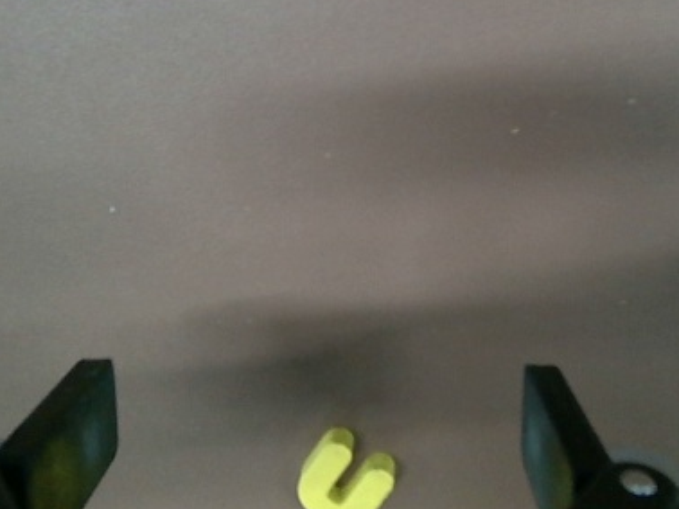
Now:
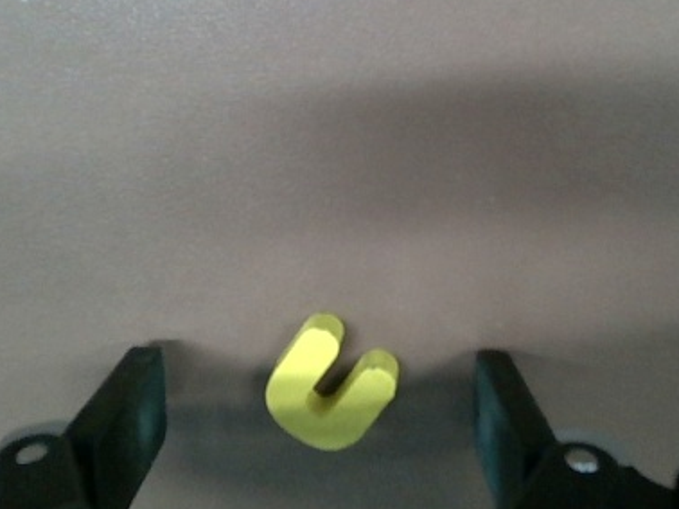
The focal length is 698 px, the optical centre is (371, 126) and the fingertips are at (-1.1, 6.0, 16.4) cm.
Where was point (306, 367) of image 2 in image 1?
[327, 471]
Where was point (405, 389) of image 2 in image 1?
[399, 480]
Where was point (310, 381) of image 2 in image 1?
[330, 480]
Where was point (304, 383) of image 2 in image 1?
[326, 482]
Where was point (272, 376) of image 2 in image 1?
[302, 477]
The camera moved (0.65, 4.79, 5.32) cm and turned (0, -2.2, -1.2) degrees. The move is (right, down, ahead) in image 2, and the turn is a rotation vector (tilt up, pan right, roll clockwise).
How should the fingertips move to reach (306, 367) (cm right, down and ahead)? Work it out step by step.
Same point in image 1: (327, 471)
Lens distortion: small
Without the rotation = (327, 471) rotated by (0, 2.2, 1.2) degrees = (347, 470)
Shift in y = 470 − 367 = 103 px
Pixels from centre = 470 − 126 = 344 px
Depth = (focal length × move down − pixels from centre × move ahead) / shift = (698 × 4.79 − 344 × 5.32) / 103 = (3343.42 − 1830.08) / 103 = 1513.34 / 103 = 14.7 cm
Right of the camera = (x − centre x) × depth / focal length = (306 − 371) × 14.7 / 698 = -1.4 cm
Down from the camera = (y − centre y) × depth / focal length = (367 − 126) × 14.7 / 698 = 5.1 cm
Offset = (right, down, depth) − fingertips = (-1.4, 5.1, 14.7) − (-1.1, 6.0, 16.4) = (-0.3, -0.9, -1.7) cm
Between the fingers? maybe
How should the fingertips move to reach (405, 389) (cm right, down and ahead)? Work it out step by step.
Same point in image 1: (399, 480)
Lens distortion: small
Without the rotation = (399, 480) rotated by (0, 2.2, 1.2) degrees = (418, 482)
Shift in y = 482 − 389 = 93 px
Pixels from centre = 482 − 126 = 356 px
Depth = (focal length × move down − pixels from centre × move ahead) / shift = (698 × 4.79 − 356 × 5.32) / 93 = (3343.42 − 1893.92) / 93 = 1449.5 / 93 = 15.6 cm
Right of the camera = (x − centre x) × depth / focal length = (405 − 371) × 15.6 / 698 = 0.8 cm
Down from the camera = (y − centre y) × depth / focal length = (389 − 126) × 15.6 / 698 = 5.9 cm
Offset = (right, down, depth) − fingertips = (0.8, 5.9, 15.6) − (-1.1, 6.0, 16.4) = (1.9, -0.1, -0.8) cm
Between the fingers? yes
